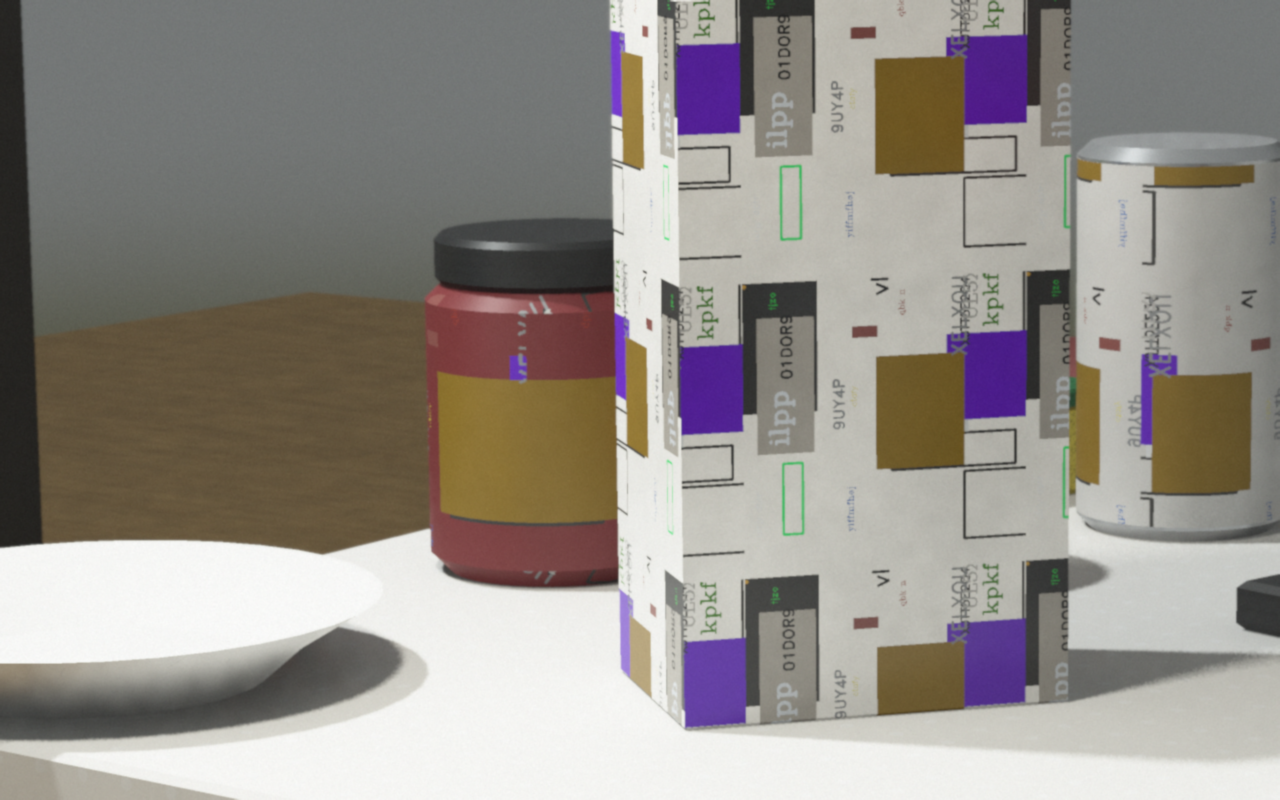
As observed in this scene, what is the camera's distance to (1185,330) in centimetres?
114.1

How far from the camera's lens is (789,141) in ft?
2.988

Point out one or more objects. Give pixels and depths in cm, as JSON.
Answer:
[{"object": "can", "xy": [1178, 335], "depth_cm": 114.1}]

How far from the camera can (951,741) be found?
91.3 centimetres

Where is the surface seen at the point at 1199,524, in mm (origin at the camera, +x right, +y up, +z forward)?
(173, -38, 1150)

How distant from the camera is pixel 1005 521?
3.082 ft

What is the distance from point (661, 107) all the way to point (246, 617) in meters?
0.207

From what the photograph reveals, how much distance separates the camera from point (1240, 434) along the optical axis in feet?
3.769

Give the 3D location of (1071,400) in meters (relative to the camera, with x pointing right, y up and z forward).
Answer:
(0.143, 0.000, 1.229)

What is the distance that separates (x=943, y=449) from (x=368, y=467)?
443.9 cm

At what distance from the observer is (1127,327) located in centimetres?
114.8

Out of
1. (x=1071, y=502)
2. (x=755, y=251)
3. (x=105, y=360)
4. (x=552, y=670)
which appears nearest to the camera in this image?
(x=755, y=251)

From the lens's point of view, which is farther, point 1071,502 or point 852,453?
point 1071,502

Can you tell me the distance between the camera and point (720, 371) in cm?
91.5

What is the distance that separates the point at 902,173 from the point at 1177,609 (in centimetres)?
20.1

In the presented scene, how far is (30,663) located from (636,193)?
192 mm

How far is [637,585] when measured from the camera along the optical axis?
96.8cm

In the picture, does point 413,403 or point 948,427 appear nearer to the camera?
point 948,427
